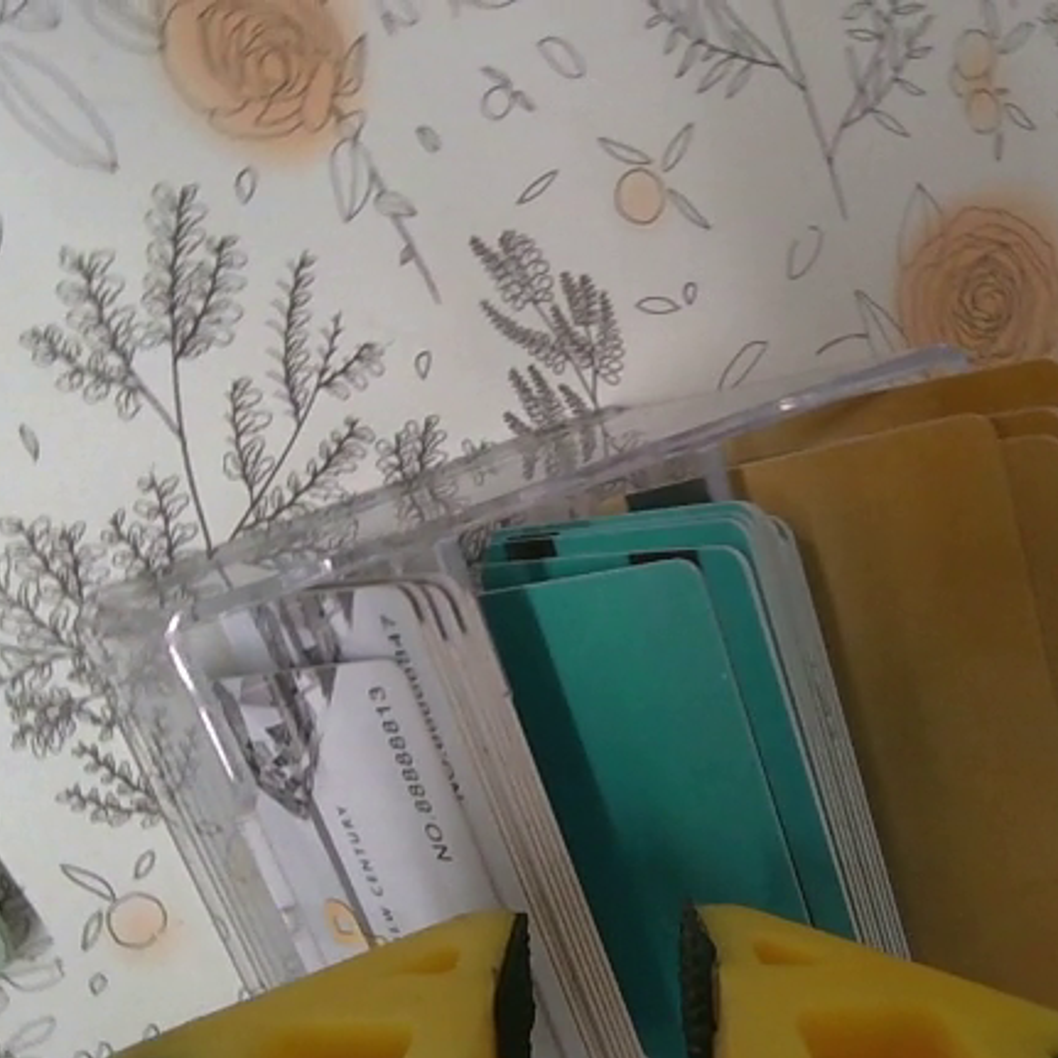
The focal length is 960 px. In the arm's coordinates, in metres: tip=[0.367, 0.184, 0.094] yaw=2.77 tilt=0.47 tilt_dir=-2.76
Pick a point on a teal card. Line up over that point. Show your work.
Teal card: at (629, 705)
Going straight down, the gripper lands at: (532, 858)
Error right in the image ≈ 0.015 m
Error up in the image ≈ 0.018 m
Image right, in the arm's axes = (cos(yaw), sin(yaw)) = (cos(2.77), sin(2.77)) = (-0.932, 0.363)
Image up, in the arm's axes = (-sin(yaw), cos(yaw)) = (-0.363, -0.932)
Move = error right × image right + error up × image up = 0.015 × (-0.932, 0.363) + 0.018 × (-0.363, -0.932) = (-0.021, -0.011) m
Target = tip + move = (0.367, 0.184) + (-0.021, -0.011) = (0.346, 0.173) m
Distance to move = √((-0.021)² + (-0.011)²) = 0.024 m
Already lined up (within 0.02 m)? 0.024 ≥ 0.02, so no
